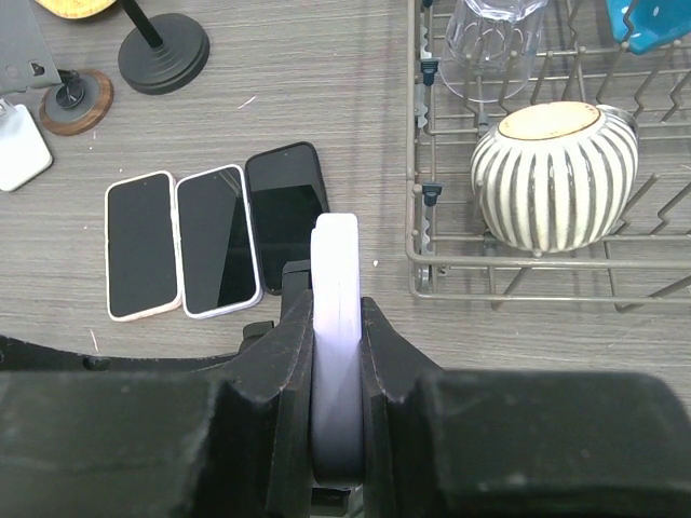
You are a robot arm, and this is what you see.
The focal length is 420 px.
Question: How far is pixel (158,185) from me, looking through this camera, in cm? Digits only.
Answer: 43.4

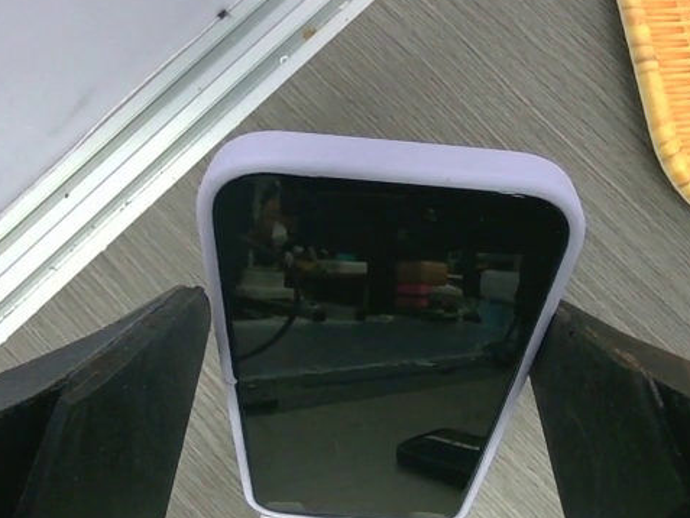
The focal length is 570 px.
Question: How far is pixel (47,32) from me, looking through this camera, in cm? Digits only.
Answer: 24.7

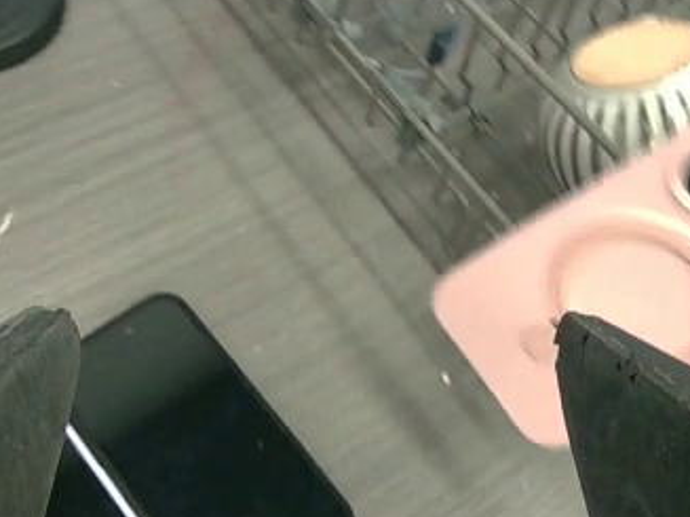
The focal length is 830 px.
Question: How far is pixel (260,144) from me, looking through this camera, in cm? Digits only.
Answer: 47.2

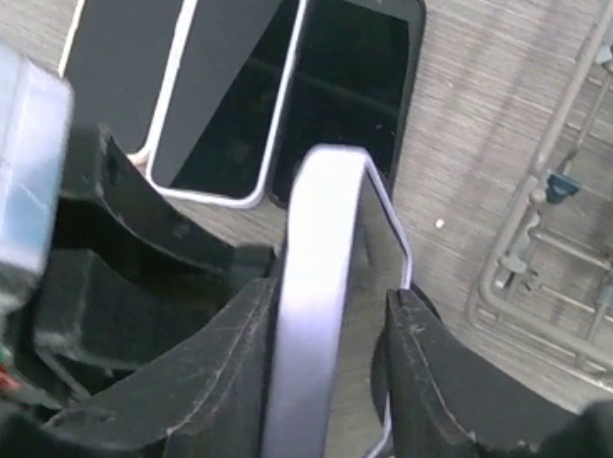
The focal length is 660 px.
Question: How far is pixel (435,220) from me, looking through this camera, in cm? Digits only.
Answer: 38.1

